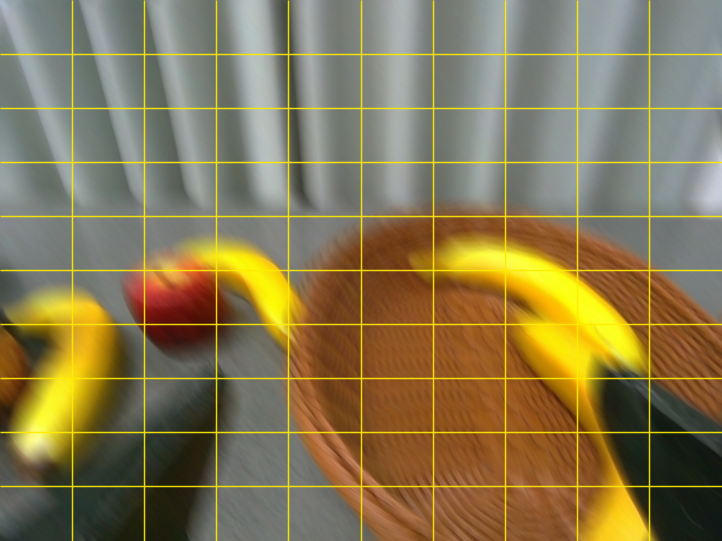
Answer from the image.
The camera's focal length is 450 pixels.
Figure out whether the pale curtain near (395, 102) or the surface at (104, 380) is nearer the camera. The surface at (104, 380).
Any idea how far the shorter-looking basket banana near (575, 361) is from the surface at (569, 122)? Around 424 mm.
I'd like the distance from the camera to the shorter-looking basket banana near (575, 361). Around 266 mm.
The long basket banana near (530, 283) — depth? Around 352 mm.
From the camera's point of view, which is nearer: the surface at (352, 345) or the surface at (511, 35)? The surface at (352, 345).
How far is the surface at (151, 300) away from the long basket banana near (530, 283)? Around 285 mm.
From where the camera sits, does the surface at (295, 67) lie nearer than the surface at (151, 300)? No.
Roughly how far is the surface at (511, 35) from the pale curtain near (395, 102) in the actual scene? Around 152 mm.
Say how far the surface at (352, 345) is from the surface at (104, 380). Around 164 mm.
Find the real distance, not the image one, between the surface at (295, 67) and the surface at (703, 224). Around 546 mm.
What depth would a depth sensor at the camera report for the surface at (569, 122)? Around 578 mm.
